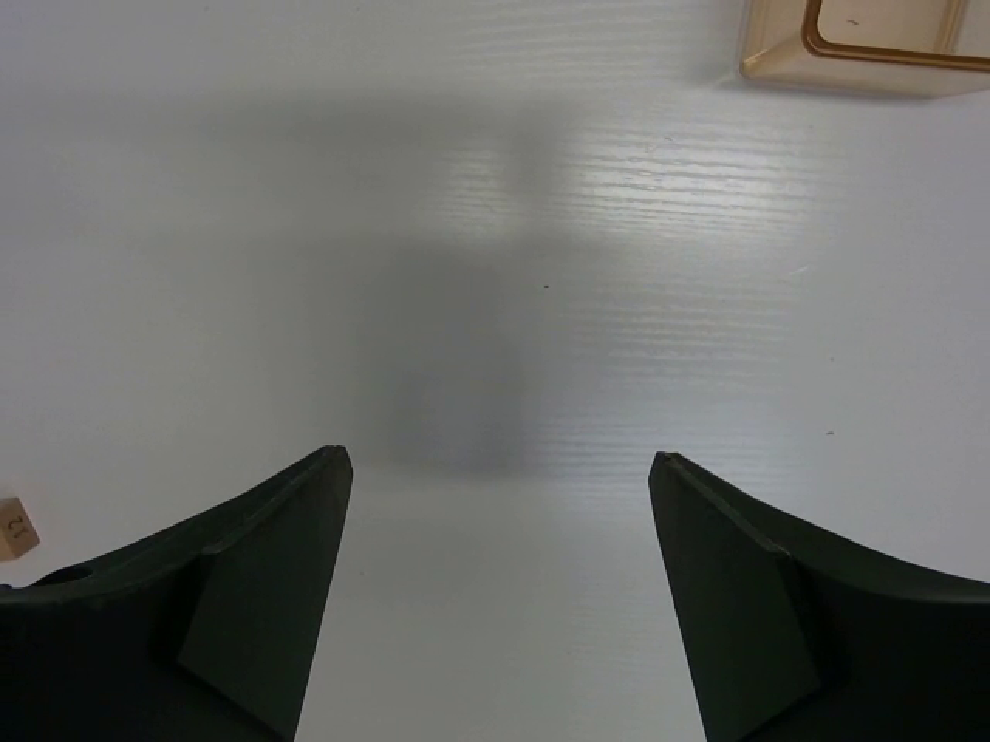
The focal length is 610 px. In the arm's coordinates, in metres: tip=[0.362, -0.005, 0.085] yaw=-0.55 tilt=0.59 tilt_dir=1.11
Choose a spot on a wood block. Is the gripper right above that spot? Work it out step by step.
Wood block: at (19, 537)
Going straight down, the gripper lands at: (512, 365)
Offset right in the image ≈ -0.225 m
Offset up in the image ≈ -0.081 m
Image right, in the arm's axes = (cos(yaw), sin(yaw)) = (cos(-0.55), sin(-0.55)) = (0.853, -0.523)
Image up, in the arm's axes = (-sin(yaw), cos(yaw)) = (0.523, 0.853)
Move = offset right · image right + offset up · image up = -0.225 · (0.853, -0.523) + (-0.081) · (0.523, 0.853) = (-0.234, 0.049) m
Target = tip + move = (0.362, -0.005) + (-0.234, 0.049) = (0.128, 0.044) m
Distance to move = √((-0.234)² + 0.049²) = 0.239 m
Lined up (within 0.02 m)? 0.239 ≥ 0.02, so no
